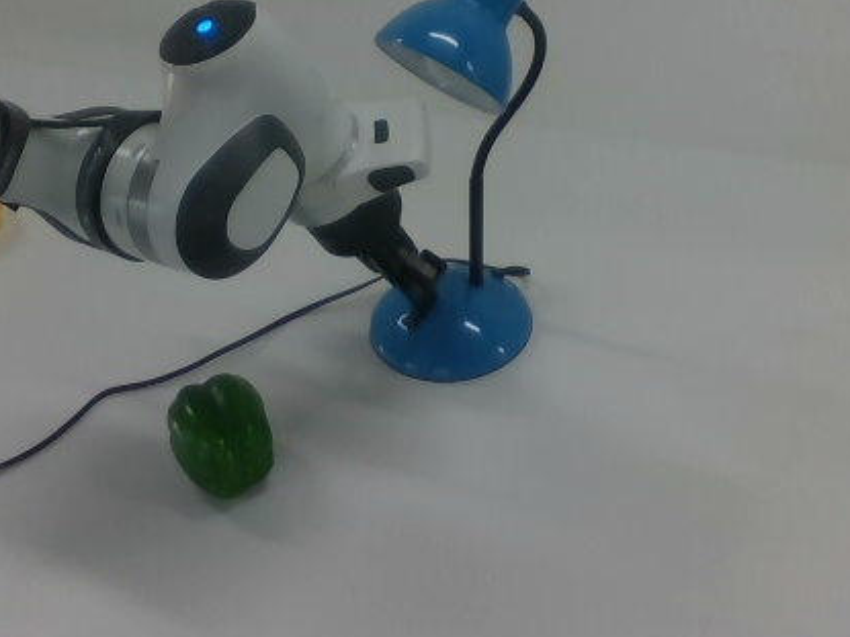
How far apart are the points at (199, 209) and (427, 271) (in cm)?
24.2
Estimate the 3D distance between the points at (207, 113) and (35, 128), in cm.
11.6
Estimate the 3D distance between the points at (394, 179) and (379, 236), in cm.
6.9
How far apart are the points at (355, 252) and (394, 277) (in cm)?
6.5
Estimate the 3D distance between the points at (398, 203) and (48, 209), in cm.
26.2
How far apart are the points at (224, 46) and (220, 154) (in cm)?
6.8
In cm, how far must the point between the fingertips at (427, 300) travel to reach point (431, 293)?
2.4
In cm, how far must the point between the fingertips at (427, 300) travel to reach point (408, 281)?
5.2
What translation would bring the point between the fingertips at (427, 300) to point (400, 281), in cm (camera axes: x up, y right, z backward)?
2.1, -2.5, 5.7
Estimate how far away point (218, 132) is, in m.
0.78
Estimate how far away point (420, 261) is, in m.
0.95
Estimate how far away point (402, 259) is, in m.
0.94
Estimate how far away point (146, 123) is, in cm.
83.6
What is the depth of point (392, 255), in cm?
94.3
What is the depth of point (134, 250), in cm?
81.5
